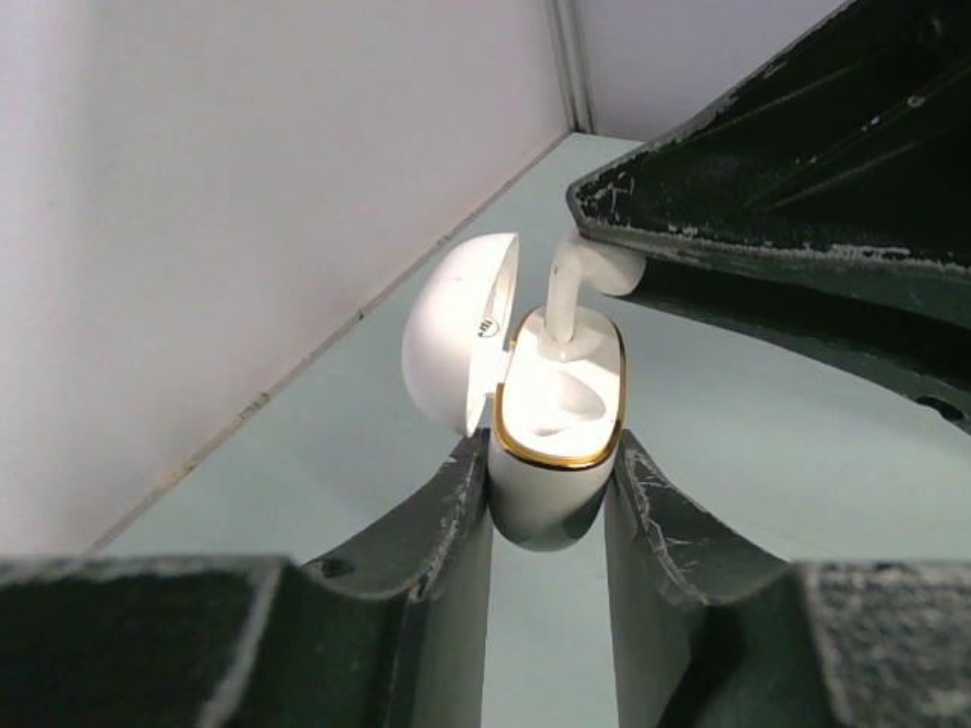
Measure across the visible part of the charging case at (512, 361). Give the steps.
True span: about 4.9 cm
Opposite edges: (444, 258), (601, 495)
Apparent span = sqrt((601 - 444)^2 + (495 - 258)^2) = 284 px
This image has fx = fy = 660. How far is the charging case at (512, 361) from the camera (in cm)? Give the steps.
Distance from the camera = focal length * true span / apparent span = 660 * 4.9 / 284 = 11.4 cm
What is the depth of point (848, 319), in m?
0.127
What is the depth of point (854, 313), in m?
0.127
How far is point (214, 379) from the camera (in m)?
0.583
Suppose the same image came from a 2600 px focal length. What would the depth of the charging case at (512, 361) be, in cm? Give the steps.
Distance from the camera = focal length * true span / apparent span = 2600 * 4.9 / 284 = 44.9 cm
